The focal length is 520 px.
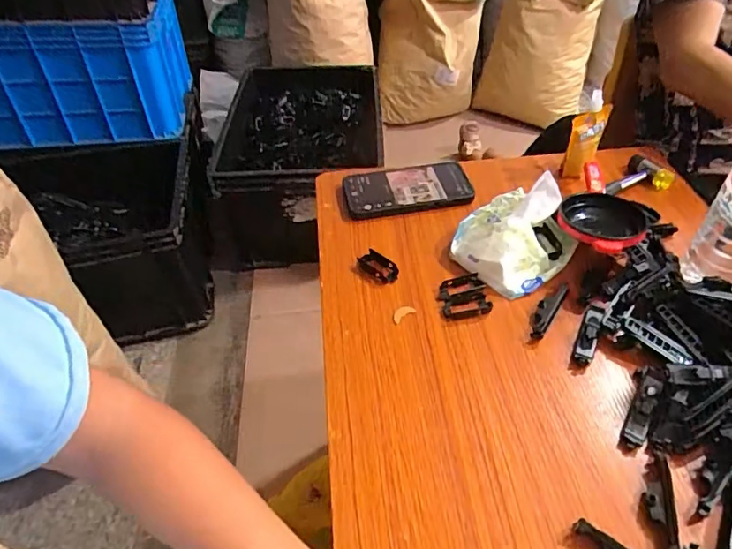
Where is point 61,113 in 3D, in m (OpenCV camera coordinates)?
(-0.803, -0.435, 1.465)

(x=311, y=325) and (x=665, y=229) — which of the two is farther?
(x=311, y=325)

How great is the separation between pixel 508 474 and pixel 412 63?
1732mm

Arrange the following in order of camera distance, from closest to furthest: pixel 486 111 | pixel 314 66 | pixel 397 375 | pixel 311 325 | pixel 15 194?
pixel 397 375, pixel 15 194, pixel 311 325, pixel 314 66, pixel 486 111

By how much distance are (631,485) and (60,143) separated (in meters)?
1.61

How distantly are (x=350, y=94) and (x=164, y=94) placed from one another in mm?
559

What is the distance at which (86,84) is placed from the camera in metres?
1.42

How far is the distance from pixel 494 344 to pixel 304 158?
1.27 m

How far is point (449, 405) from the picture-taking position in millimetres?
454

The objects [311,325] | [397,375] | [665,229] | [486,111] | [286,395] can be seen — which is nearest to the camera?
[397,375]

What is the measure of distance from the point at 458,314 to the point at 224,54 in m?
2.14

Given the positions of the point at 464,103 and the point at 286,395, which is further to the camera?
the point at 464,103

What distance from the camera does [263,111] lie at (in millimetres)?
1725

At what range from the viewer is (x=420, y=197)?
2.136 ft

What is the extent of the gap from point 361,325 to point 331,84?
4.636 feet

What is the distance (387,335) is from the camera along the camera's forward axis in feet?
1.69

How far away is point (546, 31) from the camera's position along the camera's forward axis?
1.72 m

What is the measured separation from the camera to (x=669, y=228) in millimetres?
575

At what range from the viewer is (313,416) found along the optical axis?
1.18 metres

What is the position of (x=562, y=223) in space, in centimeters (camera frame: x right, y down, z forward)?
(21.6, -5.5, 53.9)

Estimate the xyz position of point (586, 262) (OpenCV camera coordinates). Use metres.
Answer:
(0.248, -0.013, 0.551)

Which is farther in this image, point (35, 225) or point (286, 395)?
point (286, 395)

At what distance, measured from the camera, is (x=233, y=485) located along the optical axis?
0.35 metres
